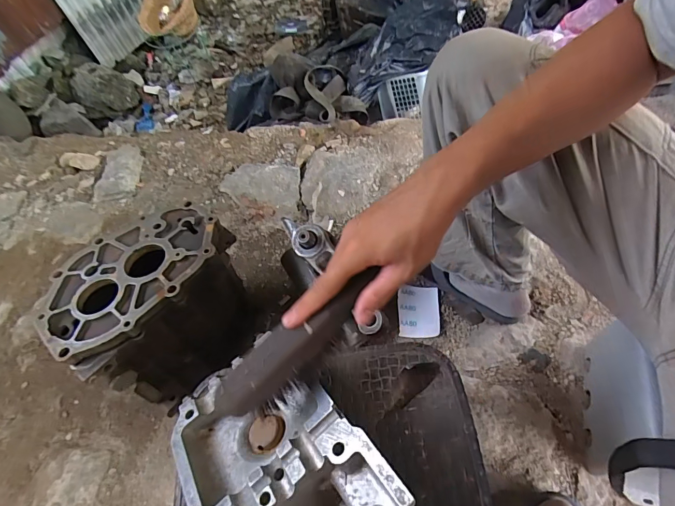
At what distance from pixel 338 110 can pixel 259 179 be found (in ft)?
1.309

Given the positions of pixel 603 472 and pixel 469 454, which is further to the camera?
pixel 603 472

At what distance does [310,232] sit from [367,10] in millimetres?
1571

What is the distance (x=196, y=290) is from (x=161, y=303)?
58 mm

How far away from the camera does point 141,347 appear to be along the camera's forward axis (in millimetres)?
546

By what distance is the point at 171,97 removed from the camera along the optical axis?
6.877ft

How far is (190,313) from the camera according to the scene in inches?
23.37

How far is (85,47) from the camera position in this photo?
1.938m

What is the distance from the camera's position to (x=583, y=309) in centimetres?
67.0

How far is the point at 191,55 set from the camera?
2.162 meters

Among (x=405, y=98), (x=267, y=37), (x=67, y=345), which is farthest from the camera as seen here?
(x=267, y=37)

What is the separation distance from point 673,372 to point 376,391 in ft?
0.895

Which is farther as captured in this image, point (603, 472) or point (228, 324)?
point (228, 324)

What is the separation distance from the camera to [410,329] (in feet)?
2.311

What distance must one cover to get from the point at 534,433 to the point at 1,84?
2.241 metres

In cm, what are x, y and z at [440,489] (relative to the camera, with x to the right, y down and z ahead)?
(8.7, 20.0, 33.6)

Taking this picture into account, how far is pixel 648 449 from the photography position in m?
0.333

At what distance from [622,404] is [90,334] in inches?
29.38

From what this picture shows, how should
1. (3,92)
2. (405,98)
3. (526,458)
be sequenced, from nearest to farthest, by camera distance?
1. (526,458)
2. (405,98)
3. (3,92)

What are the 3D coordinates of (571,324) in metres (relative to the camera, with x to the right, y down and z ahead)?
(0.397, 0.122, 0.665)

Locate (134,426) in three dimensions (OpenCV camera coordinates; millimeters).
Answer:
(-348, 297, 684)

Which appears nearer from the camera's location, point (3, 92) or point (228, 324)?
point (228, 324)

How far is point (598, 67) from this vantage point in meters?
0.301
